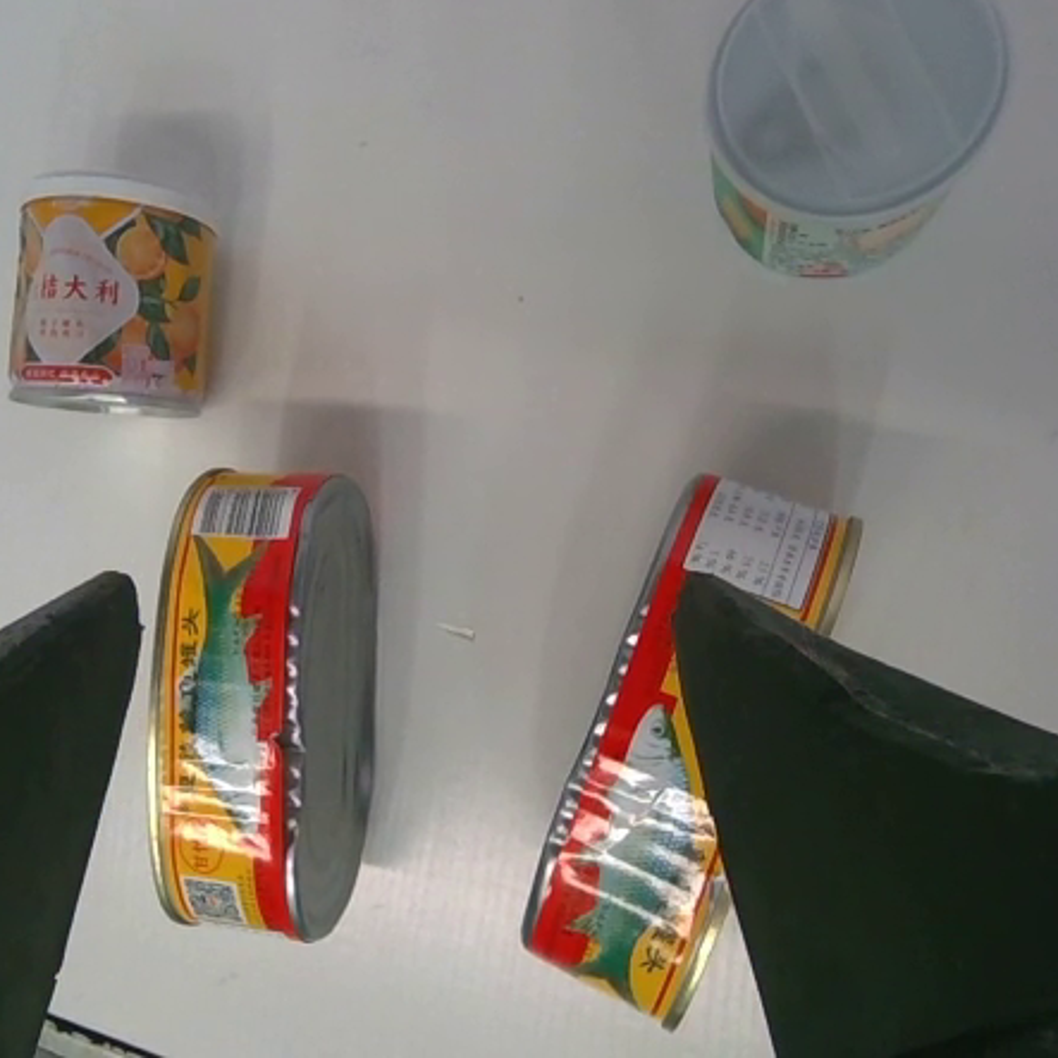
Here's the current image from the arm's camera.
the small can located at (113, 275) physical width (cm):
6.2
